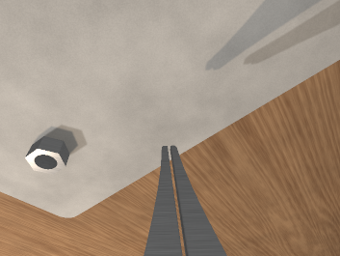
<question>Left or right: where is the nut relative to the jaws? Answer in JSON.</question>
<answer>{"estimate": "left"}</answer>
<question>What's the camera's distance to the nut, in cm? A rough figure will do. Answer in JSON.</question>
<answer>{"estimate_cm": 17}</answer>
